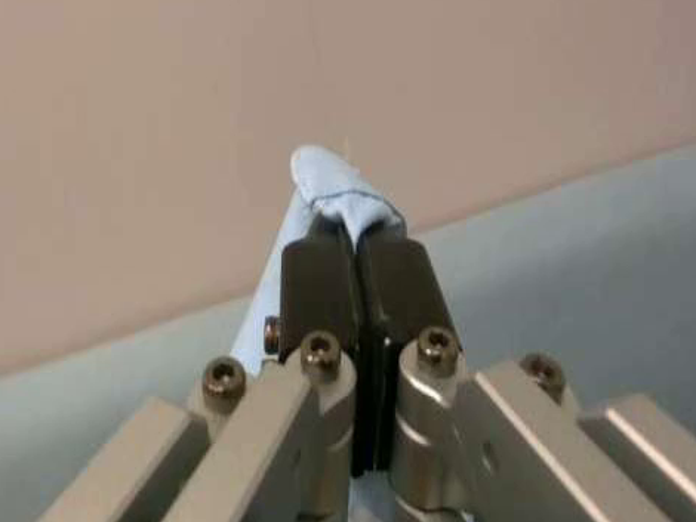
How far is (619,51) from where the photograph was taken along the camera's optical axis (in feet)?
2.226

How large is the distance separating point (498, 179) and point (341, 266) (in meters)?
0.601

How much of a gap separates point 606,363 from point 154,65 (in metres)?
0.644

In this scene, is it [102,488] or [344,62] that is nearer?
[102,488]

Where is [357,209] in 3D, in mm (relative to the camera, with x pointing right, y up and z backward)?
(2, 11, -140)

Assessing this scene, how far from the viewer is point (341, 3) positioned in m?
0.539

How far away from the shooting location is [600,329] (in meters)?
0.674

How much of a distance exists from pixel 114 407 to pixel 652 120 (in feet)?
2.580

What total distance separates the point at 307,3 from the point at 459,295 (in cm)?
32.1

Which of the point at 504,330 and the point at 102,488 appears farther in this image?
the point at 504,330

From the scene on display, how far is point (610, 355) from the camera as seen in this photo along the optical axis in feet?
2.260

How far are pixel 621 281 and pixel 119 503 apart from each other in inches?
28.28

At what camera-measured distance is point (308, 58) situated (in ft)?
1.783

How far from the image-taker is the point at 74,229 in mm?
515

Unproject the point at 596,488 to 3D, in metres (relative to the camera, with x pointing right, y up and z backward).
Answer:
(0.032, -0.022, -0.068)

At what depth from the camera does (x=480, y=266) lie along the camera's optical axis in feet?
2.083

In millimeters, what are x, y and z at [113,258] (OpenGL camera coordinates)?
(-275, 2, -535)

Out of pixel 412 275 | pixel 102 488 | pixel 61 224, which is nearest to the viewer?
pixel 102 488

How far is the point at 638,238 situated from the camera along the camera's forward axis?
26.39 inches

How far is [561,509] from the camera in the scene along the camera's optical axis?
0.070m

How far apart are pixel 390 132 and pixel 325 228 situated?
481 millimetres

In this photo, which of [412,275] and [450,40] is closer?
[412,275]

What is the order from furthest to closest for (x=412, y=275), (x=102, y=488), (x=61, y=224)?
1. (x=61, y=224)
2. (x=412, y=275)
3. (x=102, y=488)
